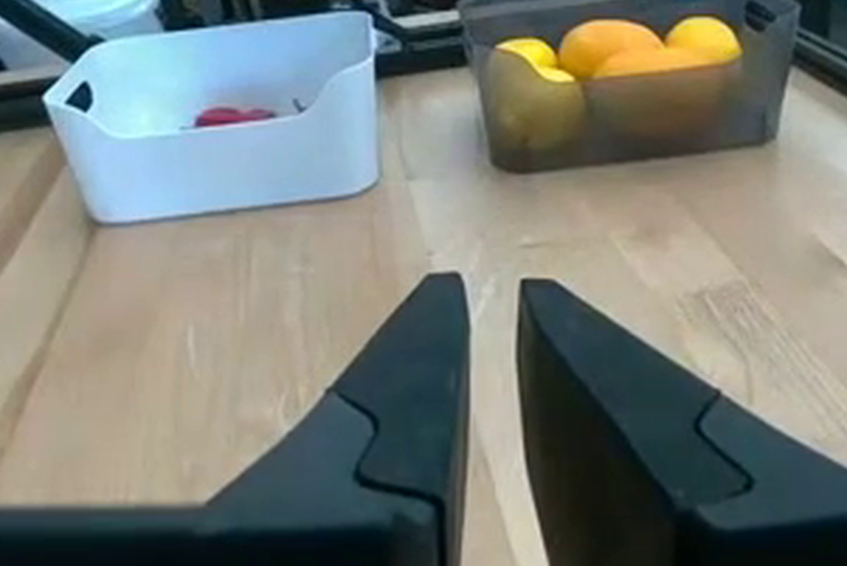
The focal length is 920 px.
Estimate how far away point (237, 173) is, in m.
0.537
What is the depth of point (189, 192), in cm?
54.0
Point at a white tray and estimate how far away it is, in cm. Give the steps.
Position in the image: (158, 170)
Edges: (59, 139), (375, 100)
Span in the image = √((375 − 59)² + (139 − 100)²) = 318 px
Real span ≈ 18.4 cm
Distance from the camera = focal length × real span ÷ span in the image = 920 × 18.4 ÷ 318 = 53.2 cm
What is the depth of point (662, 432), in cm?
7.0
